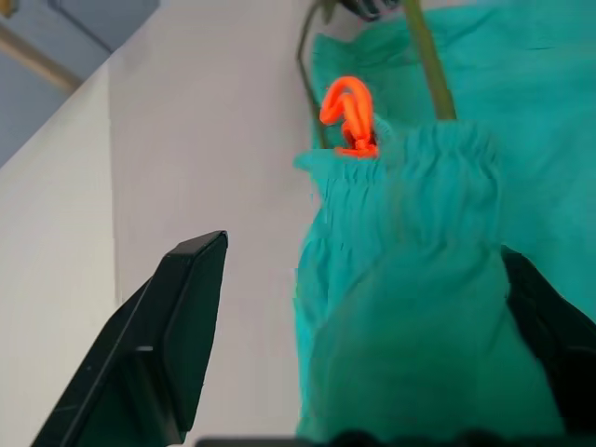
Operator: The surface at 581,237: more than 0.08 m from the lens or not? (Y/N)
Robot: Y
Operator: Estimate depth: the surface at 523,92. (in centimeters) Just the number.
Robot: 18.1
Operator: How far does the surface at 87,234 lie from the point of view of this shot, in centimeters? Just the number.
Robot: 38.7
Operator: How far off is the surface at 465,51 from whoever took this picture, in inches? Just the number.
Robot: 7.9
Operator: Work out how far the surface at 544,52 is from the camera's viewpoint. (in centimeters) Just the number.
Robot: 18.5
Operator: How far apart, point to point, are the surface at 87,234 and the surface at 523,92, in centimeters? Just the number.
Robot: 40.4
